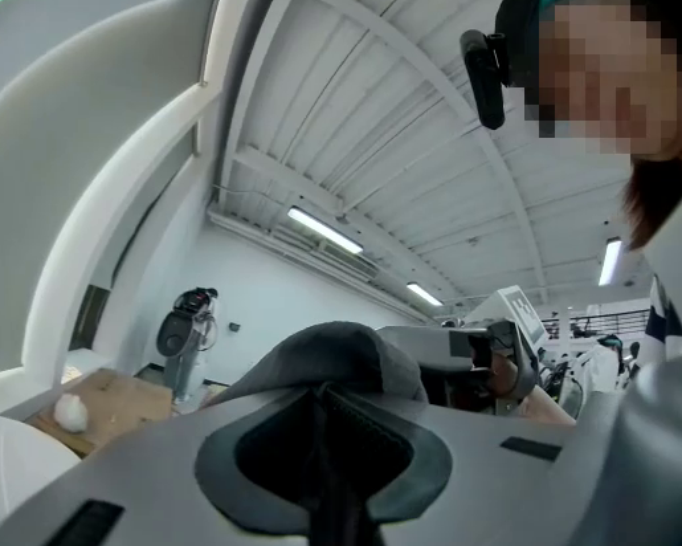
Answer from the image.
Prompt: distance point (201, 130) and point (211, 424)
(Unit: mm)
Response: Around 2271 mm.

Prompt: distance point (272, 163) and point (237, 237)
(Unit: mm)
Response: Around 1590 mm.

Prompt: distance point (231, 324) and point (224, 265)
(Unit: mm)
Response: Around 947 mm.

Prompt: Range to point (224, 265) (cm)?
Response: Estimated at 287.5 cm.

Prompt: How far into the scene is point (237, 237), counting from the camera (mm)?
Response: Close to 3100 mm.

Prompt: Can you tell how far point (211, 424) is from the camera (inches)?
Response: Around 2.1 in.

